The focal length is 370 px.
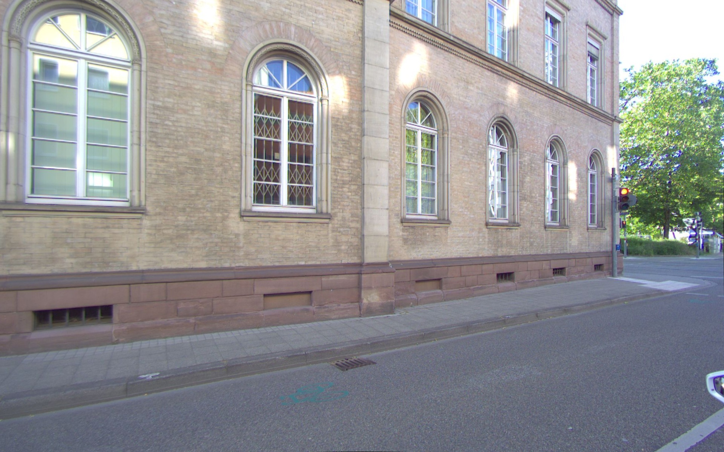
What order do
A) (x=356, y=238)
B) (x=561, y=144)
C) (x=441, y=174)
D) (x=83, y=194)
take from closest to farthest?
1. (x=83, y=194)
2. (x=356, y=238)
3. (x=441, y=174)
4. (x=561, y=144)

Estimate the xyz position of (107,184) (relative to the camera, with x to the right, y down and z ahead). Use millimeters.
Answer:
(-3931, -645, 5668)

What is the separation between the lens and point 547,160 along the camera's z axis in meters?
12.2

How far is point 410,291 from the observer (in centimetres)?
783

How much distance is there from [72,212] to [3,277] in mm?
1038

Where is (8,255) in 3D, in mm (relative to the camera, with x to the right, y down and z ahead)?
(-4449, 324, 4632)

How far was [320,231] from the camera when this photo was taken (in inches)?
260

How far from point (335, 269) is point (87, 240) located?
12.0ft

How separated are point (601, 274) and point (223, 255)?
13440 mm

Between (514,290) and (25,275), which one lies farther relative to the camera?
(514,290)

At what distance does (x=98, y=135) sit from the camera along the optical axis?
5.69 metres

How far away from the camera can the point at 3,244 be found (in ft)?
15.1

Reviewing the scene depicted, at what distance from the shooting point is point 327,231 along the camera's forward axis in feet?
22.0

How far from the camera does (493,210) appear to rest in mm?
10304

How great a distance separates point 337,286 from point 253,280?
149cm

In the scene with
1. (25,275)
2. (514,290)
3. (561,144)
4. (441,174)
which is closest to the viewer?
(25,275)

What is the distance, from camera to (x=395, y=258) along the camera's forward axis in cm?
775

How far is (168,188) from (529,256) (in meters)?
9.52

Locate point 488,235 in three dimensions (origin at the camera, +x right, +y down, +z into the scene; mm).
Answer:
(3264, 171, 9805)

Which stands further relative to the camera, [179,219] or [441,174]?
[441,174]

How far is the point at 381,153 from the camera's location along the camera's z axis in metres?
7.11

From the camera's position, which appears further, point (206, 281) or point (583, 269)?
point (583, 269)

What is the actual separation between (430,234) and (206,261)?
483 cm
